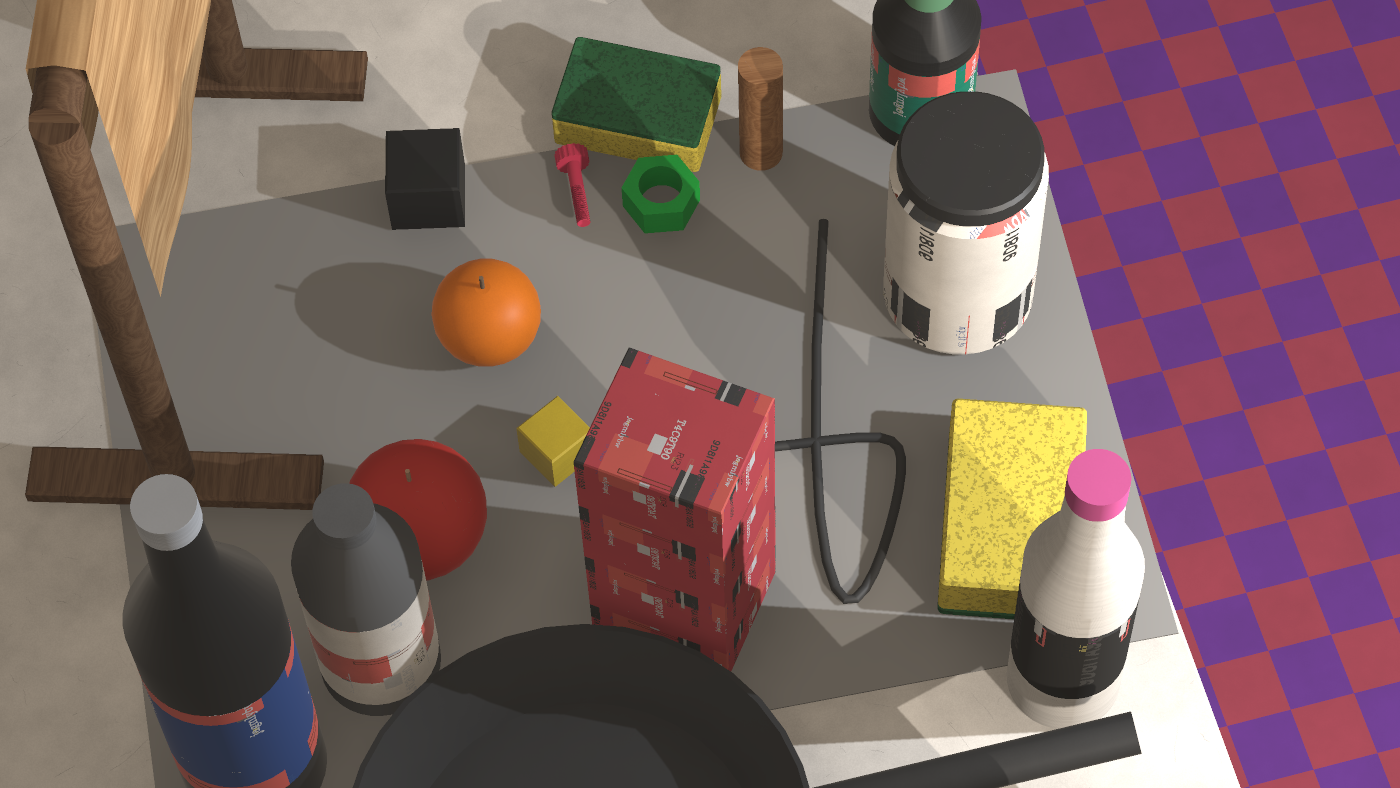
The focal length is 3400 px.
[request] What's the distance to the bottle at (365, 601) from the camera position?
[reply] About 1.68 m
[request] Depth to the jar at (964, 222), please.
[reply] About 1.77 m
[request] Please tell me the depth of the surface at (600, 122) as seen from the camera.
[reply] About 1.94 m
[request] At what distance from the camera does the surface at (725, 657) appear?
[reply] About 1.78 m
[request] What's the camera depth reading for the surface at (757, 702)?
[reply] About 1.75 m
